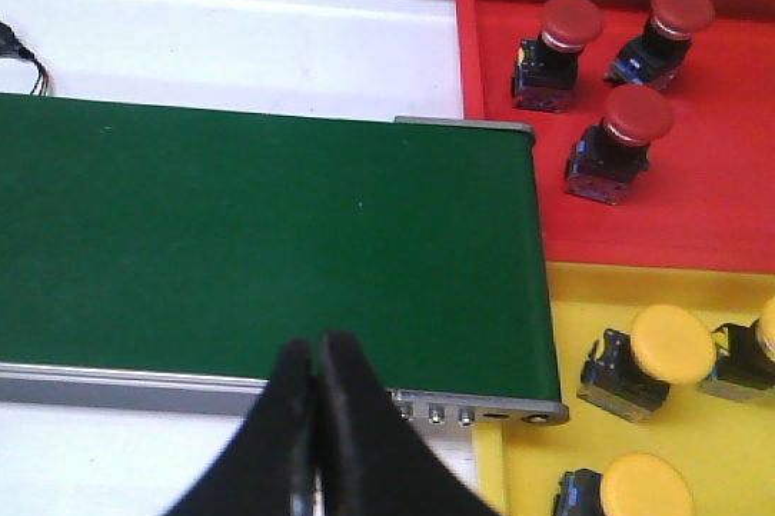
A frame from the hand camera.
Camera's-eye view: which sideways move, left or right, would risk hitting the yellow button at (x=647, y=500)? Answer: right
If the gripper's shell got scuffed by the yellow button at (x=647, y=500), which side, right or left in the camera's view, would the scuff least likely be on? Answer: left
Suppose a fan blew on the red button at (x=639, y=112) from the side that faces away from the centre of the picture. Which way would it get pushed, left or right? Answer: left
